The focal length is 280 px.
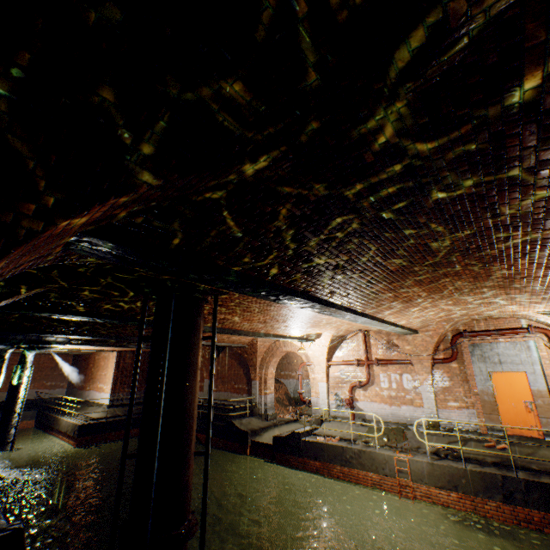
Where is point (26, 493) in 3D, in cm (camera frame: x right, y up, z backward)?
(-1628, -1432, -1800)

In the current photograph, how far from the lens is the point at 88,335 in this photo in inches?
432

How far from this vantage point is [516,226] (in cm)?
341

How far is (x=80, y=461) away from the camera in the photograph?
15.9 meters

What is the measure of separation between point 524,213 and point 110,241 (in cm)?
449

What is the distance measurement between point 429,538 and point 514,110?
1224 centimetres

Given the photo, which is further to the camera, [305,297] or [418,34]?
[305,297]

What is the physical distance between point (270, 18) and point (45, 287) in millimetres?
6059

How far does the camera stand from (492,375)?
10.4m

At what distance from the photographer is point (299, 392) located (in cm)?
1525

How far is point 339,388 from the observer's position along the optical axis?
14109 mm

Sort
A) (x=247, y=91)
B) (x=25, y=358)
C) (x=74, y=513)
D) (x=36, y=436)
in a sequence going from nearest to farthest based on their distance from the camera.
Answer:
(x=247, y=91), (x=74, y=513), (x=25, y=358), (x=36, y=436)

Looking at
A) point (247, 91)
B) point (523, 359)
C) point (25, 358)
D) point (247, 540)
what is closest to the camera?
point (247, 91)

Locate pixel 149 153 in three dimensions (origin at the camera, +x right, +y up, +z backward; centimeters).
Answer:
(-89, 86, -196)

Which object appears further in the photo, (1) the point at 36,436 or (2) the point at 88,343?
(1) the point at 36,436

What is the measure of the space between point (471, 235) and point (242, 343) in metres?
14.8

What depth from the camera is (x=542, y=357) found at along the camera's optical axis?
956 centimetres

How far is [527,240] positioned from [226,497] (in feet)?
56.2

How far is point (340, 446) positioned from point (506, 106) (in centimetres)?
1239

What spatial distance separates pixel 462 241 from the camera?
3969 millimetres

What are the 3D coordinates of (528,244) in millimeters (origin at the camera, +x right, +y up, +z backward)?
(3573, 431, -3883)

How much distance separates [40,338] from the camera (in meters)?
11.2

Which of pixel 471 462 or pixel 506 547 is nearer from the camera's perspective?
pixel 506 547
